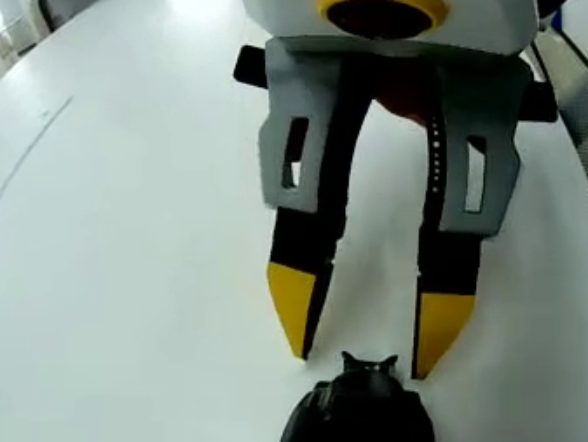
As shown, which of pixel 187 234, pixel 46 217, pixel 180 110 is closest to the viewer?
pixel 187 234

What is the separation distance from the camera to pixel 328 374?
0.167 m

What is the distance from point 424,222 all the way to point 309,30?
7.9 centimetres

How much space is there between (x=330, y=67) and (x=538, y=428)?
18.8cm

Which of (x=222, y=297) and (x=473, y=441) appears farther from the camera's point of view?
(x=222, y=297)

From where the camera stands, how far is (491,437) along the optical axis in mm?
133

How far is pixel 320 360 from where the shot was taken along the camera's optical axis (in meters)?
0.172

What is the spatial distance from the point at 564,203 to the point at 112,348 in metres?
0.312

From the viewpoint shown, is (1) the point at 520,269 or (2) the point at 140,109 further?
(2) the point at 140,109

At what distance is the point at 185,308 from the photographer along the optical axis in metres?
0.202

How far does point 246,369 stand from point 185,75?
339mm

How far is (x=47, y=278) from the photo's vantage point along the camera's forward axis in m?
0.239

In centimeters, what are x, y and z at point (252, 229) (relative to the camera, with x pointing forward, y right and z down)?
(23.0, -2.6, 0.5)

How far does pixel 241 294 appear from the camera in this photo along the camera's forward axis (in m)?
0.202

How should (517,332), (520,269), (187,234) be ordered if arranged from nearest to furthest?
(517,332) < (520,269) < (187,234)

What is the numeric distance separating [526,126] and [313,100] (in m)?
0.232

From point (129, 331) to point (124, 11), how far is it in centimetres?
88.0

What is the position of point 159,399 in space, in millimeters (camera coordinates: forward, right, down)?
(171, -75, 89)

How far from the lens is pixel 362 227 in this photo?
8.58 inches

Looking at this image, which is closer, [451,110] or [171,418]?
[451,110]

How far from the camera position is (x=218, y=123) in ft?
1.022

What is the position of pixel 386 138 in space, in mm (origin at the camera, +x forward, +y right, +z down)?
(266, 67, -63)

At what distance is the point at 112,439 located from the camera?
0.159 meters
